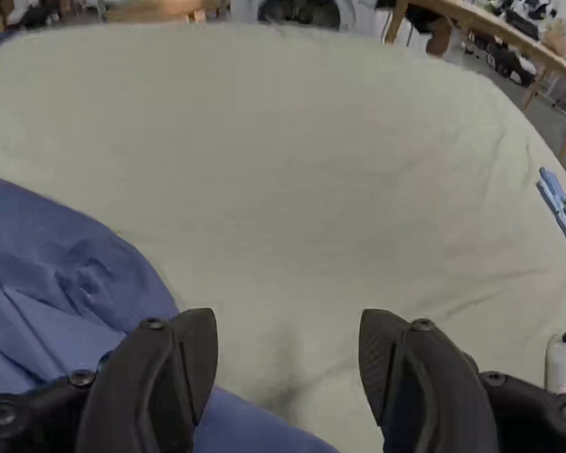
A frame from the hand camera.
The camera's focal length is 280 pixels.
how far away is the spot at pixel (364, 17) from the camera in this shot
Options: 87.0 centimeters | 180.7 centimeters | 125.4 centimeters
87.0 centimeters
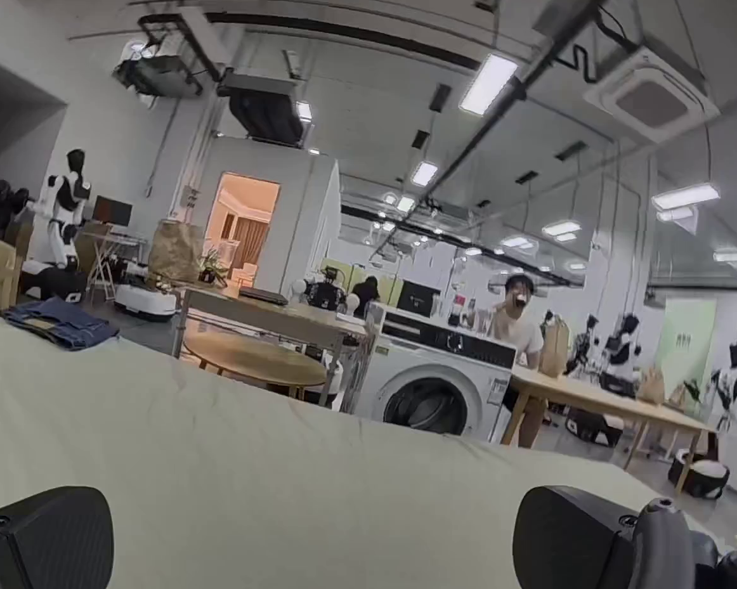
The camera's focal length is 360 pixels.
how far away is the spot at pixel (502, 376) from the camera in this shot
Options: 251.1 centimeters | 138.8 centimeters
138.8 centimeters
